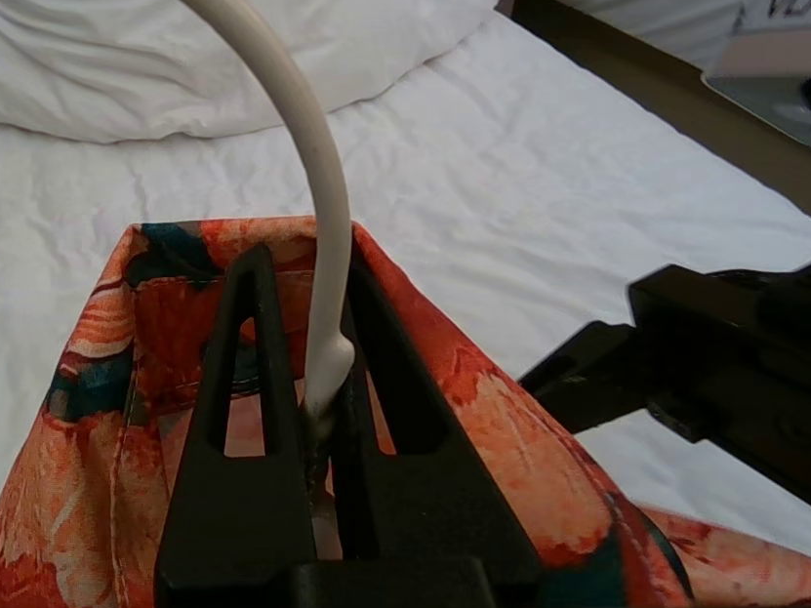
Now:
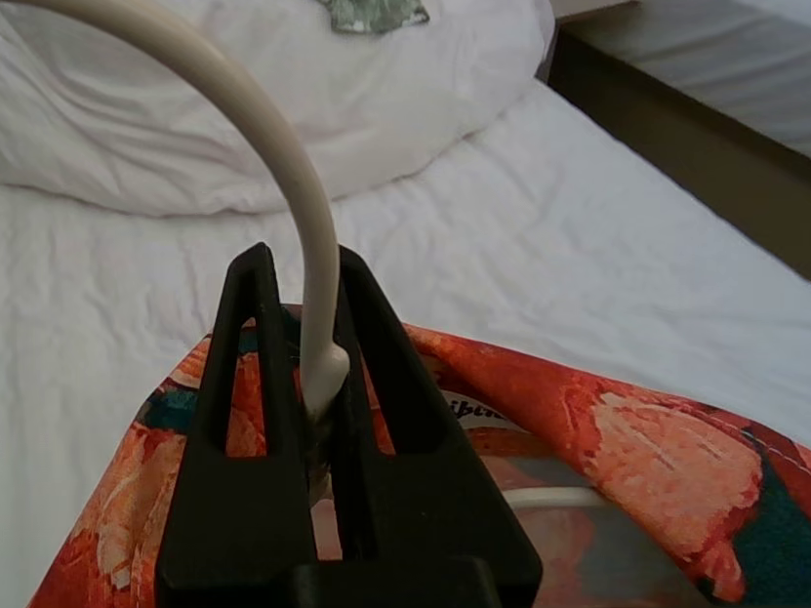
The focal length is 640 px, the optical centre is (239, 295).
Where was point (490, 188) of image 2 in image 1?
[453, 109]
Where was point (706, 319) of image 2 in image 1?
[674, 224]
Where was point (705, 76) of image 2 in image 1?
[661, 21]
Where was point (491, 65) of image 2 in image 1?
out of view
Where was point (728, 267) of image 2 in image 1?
[694, 176]
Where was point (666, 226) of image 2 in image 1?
[631, 140]
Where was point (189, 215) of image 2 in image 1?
[140, 141]
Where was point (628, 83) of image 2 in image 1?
[585, 34]
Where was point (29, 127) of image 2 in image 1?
out of view
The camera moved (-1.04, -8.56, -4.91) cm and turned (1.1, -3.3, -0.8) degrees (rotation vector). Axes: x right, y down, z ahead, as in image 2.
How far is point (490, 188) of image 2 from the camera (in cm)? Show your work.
In image 1: (453, 109)
Lens distortion: small
With the camera's turn undone = (453, 109) rotated by (-1.1, 3.3, 0.8) degrees = (496, 122)
Parallax in y = 122 − 188 = -66 px
Pixels from centre = 122 − 295 = -173 px
Depth = (focal length × move down − pixels from centre × move ahead) / parallax = (640 × (-8.56) − (-173) × (-4.91)) / (-66) = (-5478.4 − 849.43) / (-66) = -6327.83 / (-66) = 95.9 cm
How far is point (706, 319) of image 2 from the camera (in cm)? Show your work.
In image 1: (674, 224)
Lens distortion: small
With the camera's turn undone = (674, 224) rotated by (-1.1, 3.3, 0.8) degrees = (730, 240)
Parallax in y = 240 − 319 = -79 px
Pixels from centre = 240 − 295 = -55 px
Depth = (focal length × move down − pixels from centre × move ahead) / parallax = (640 × (-8.56) − (-55) × (-4.91)) / (-79) = (-5478.4 − 270.05) / (-79) = -5748.45 / (-79) = 72.8 cm
